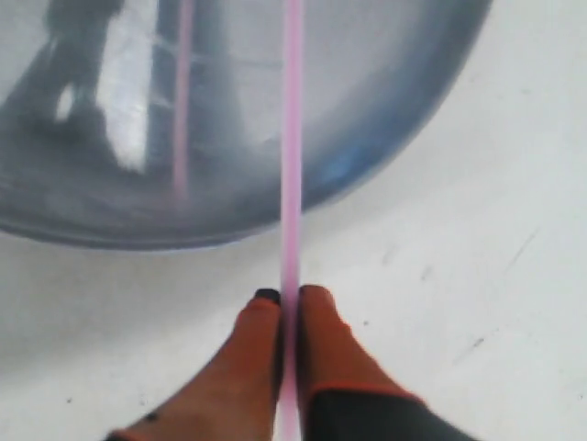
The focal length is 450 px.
> Give me the range from the camera to the plate at (394, 110).
[A] 38 cm
[B] 17 cm
[C] 4 cm
[D] 8 cm
[B]
> How far does the plate at (394, 110) sit from point (551, 295)?
[A] 27 cm
[B] 78 cm
[C] 46 cm
[D] 16 cm
[D]
> Which has more distance from the camera: point (64, 43) or point (551, 295)?
[A] point (64, 43)
[B] point (551, 295)
[B]
> Taking depth into account, what's the distance between point (419, 394) and point (64, 43)?
[A] 47 cm
[B] 13 cm
[C] 20 cm
[D] 31 cm
[C]
